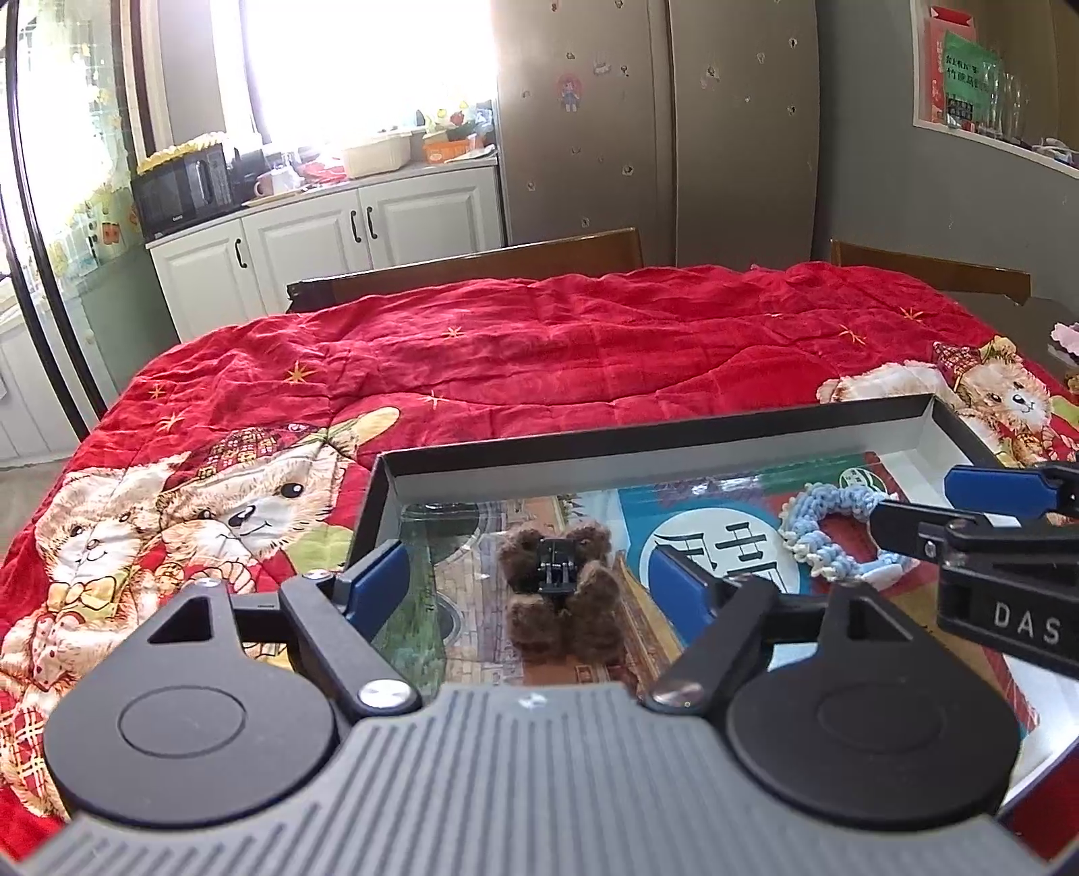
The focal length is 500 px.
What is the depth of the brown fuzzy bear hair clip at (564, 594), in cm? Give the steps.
Actual size ≈ 3.8 cm
Endpoints: (509, 599), (618, 590)
Size in pixels = √((618 − 509)² + (599 − 590)²) = 109 px
Depth = focal length × actual size / size in pixels = 500 × 3.8 / 109 = 17.4 cm
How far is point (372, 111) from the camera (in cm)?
163.5
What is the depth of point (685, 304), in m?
0.42
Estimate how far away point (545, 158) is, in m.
1.11
